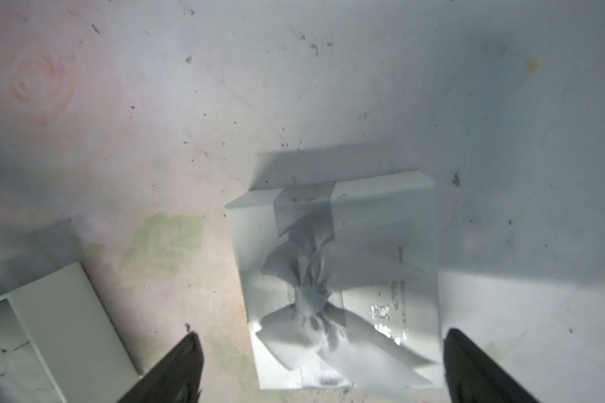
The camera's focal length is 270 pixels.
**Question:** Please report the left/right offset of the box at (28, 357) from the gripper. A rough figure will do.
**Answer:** left: 6 in

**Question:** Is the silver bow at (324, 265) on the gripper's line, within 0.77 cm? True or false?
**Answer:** false

